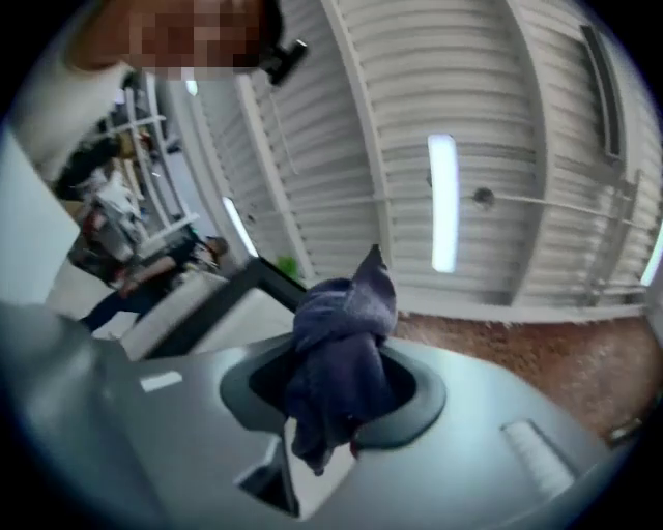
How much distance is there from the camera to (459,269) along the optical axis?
1.59 m

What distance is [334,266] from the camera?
2.42m

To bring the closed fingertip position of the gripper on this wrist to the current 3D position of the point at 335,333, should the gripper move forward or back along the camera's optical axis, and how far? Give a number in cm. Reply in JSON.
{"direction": "back", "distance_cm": 3.0}

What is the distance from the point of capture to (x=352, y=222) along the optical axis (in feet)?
6.33

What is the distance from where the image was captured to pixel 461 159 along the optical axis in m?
1.08

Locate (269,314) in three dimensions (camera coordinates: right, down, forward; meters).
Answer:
(-0.075, 0.066, 0.170)

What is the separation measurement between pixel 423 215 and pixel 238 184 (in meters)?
3.02

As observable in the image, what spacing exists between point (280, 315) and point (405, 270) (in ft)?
6.62

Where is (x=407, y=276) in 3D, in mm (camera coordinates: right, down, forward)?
(978, 247, 1953)

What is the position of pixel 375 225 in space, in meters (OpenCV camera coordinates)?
(0.498, -0.399, 1.814)

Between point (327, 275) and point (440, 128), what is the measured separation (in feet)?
7.93

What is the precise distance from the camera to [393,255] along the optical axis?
190.0 cm

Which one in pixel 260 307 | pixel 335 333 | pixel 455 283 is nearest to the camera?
pixel 335 333

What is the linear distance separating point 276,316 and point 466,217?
1.92 meters

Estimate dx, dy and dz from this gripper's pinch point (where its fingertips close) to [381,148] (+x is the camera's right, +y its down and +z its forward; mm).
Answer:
(489, -1164, 1246)

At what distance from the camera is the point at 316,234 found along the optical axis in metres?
2.28

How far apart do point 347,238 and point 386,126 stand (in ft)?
4.52

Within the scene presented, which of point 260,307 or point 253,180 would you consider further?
point 253,180

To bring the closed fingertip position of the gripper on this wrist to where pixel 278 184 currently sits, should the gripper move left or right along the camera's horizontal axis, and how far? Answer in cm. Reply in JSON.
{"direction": "left", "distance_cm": 81.8}

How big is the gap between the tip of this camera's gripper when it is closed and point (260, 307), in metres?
0.10

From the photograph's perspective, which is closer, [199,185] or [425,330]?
[425,330]

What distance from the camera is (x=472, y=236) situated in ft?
4.48

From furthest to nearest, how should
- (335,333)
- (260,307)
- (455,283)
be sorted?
1. (455,283)
2. (260,307)
3. (335,333)

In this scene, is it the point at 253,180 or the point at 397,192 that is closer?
the point at 397,192

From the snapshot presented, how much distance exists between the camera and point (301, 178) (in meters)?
1.93

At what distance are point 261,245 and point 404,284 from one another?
273.9 centimetres

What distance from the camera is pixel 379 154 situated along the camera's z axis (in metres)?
1.37
